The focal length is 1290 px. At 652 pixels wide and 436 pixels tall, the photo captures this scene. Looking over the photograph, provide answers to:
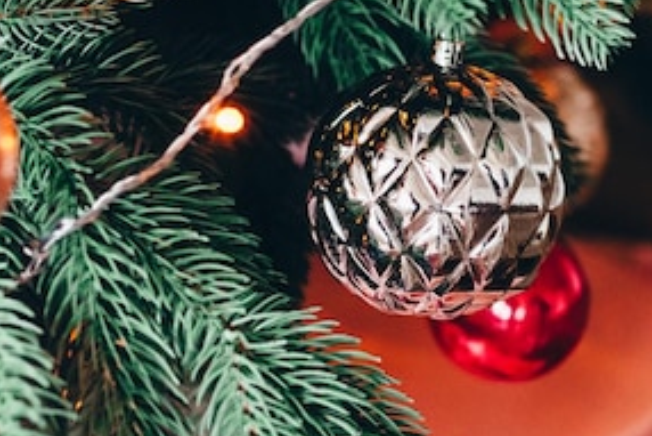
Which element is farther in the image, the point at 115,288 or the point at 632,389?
the point at 632,389

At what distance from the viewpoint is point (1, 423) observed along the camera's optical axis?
37 cm

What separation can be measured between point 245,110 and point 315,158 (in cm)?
7

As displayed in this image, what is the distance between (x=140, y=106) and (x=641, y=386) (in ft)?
0.96

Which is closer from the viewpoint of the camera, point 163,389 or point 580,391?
point 163,389

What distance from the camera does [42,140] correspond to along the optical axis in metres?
0.43

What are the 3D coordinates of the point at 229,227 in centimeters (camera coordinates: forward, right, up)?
(45, -3, 0)

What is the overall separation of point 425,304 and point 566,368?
0.21 metres

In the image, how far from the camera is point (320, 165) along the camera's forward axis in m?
0.44

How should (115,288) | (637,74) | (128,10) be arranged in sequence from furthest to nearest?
1. (637,74)
2. (128,10)
3. (115,288)

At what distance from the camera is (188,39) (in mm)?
489

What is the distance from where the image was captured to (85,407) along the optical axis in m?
0.41

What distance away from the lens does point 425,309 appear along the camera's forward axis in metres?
0.45

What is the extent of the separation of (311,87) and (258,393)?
0.49 feet

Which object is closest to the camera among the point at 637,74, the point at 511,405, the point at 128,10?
the point at 128,10

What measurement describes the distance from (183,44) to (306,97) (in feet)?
0.18

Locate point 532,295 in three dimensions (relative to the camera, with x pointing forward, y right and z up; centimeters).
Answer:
(54, 9, -3)

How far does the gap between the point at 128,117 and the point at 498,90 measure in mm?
134

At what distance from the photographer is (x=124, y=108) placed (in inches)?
18.4

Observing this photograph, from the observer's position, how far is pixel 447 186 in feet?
1.38

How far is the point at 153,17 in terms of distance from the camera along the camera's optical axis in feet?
1.68

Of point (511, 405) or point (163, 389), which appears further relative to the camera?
point (511, 405)

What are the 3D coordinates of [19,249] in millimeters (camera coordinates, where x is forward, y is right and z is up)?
(422, -97, -10)
